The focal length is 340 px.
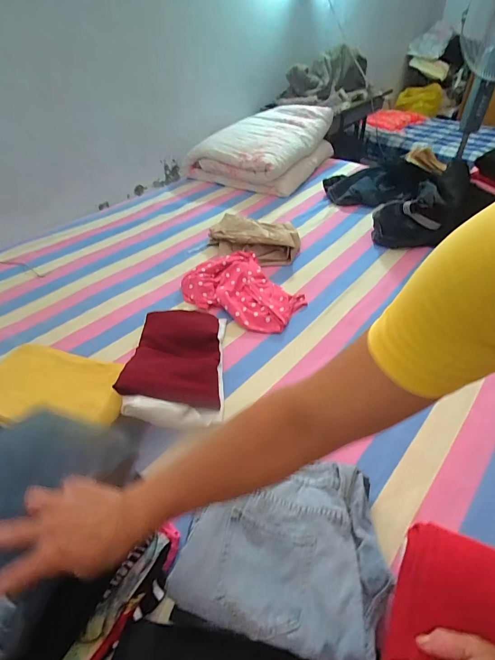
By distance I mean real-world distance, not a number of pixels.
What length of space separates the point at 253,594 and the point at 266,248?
2.779 feet

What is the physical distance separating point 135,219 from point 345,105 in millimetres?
1202

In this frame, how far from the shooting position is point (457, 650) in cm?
33.0

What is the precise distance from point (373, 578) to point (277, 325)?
533 mm

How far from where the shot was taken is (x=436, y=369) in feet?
0.770

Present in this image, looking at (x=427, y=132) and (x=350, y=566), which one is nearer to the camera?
(x=350, y=566)

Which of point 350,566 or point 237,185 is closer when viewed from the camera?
point 350,566

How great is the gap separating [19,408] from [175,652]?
1.446 feet

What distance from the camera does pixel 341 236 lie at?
1143 millimetres

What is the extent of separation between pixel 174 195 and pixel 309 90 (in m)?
0.805

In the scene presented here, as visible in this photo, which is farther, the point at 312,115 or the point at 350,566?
the point at 312,115

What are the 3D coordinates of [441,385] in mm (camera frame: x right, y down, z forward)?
(138, 39, 241)

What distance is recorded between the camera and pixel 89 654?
37.9 centimetres

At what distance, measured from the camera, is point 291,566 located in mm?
427

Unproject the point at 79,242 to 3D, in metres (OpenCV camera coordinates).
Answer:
(-0.580, -0.303, 1.167)

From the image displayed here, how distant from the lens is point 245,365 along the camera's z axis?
0.760 meters

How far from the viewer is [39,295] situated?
38.56 inches

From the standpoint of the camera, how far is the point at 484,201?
1035mm

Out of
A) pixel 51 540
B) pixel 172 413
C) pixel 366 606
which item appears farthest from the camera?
pixel 172 413

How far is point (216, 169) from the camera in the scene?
4.685 ft

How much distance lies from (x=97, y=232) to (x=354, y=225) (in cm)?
90.9

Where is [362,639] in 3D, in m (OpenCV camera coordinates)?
(0.122, 0.328, 0.359)

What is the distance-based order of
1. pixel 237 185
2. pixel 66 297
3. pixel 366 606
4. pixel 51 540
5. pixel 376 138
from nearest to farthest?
pixel 51 540 → pixel 366 606 → pixel 66 297 → pixel 237 185 → pixel 376 138
